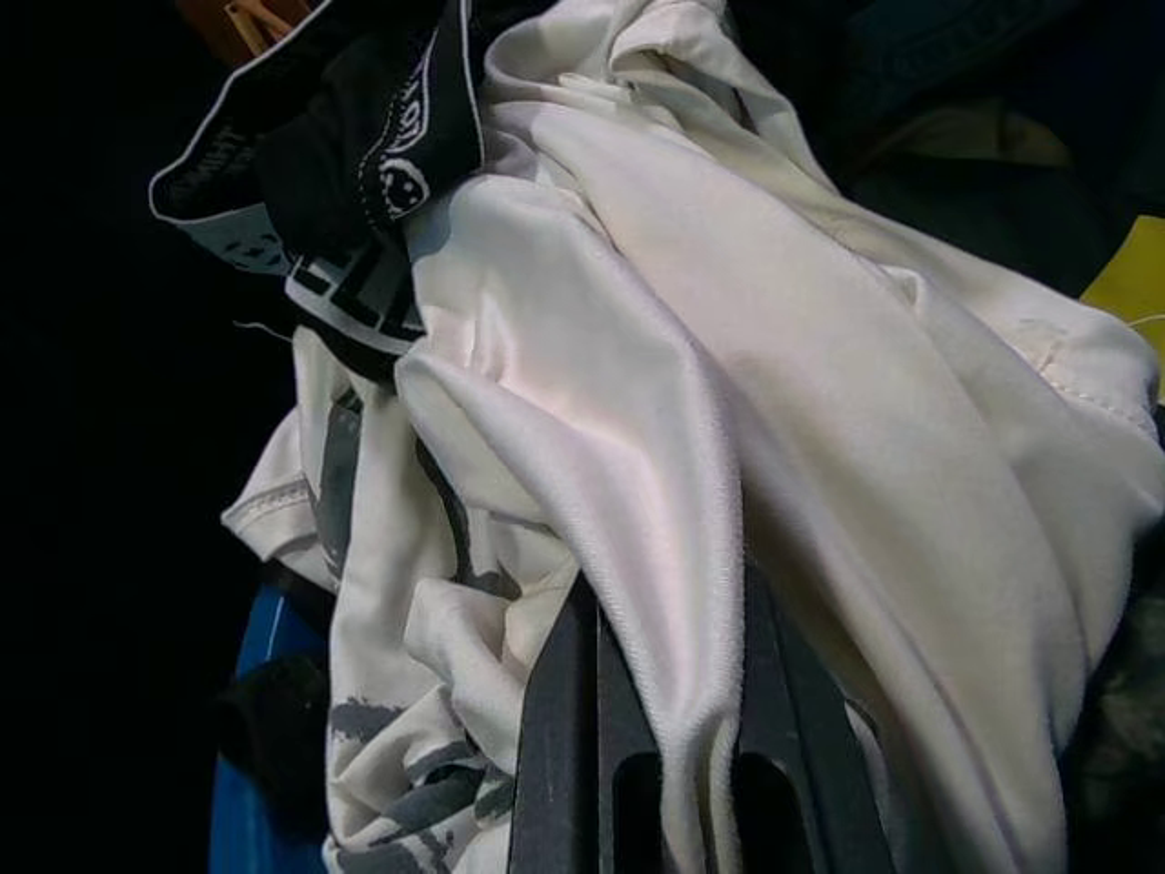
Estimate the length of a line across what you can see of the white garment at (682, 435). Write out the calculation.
Real size ≈ 22.1 cm
Edge pixels: (298, 433), (1150, 438)
Apparent size = √((1150 − 298)² + (438 − 433)²) = 852 px
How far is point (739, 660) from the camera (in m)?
0.073
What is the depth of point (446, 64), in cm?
15.9
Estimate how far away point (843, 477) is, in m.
0.112
